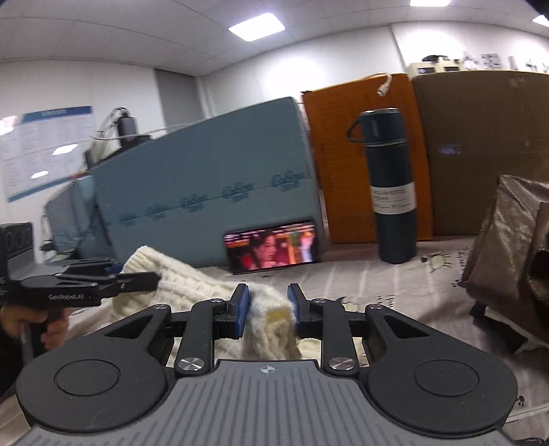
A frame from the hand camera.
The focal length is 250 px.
the phone near (283, 245) grasp width: 0.07 metres
camera depth of the phone near (283, 245): 0.43 metres
straight-line distance the dark vacuum bottle near (386, 141) to the phone near (283, 245): 0.24 metres
max dimension of the phone near (283, 245): 0.16 metres
